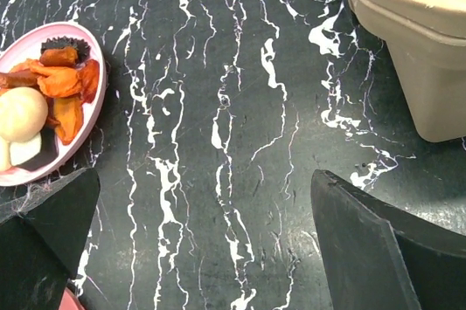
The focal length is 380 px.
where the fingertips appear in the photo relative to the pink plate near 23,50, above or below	below
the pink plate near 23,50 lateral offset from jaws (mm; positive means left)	235
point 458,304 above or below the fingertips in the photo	below
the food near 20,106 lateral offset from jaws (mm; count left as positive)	190
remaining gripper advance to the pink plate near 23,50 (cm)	30
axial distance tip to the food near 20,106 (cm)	18
